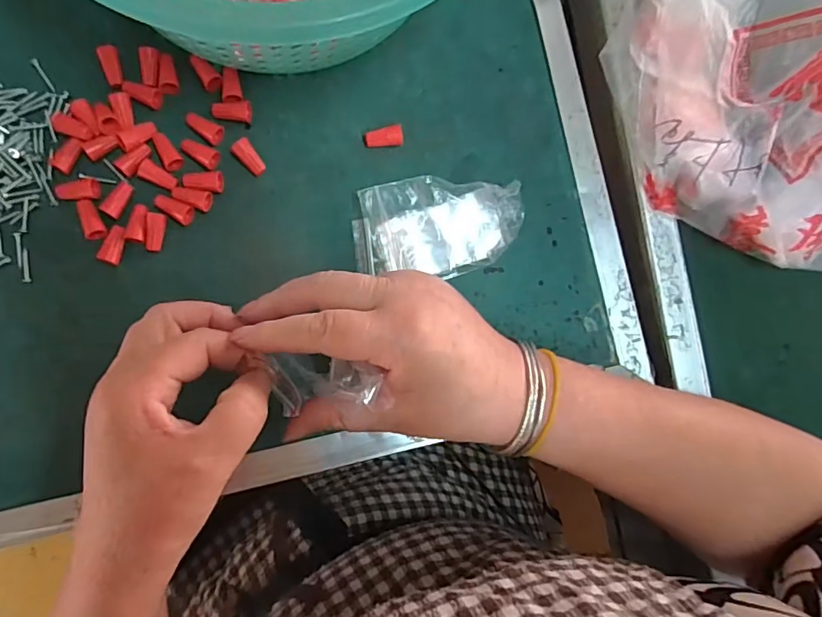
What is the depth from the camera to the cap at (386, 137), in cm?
32.0
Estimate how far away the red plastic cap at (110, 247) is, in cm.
29.9
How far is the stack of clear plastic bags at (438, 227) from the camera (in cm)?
31.6
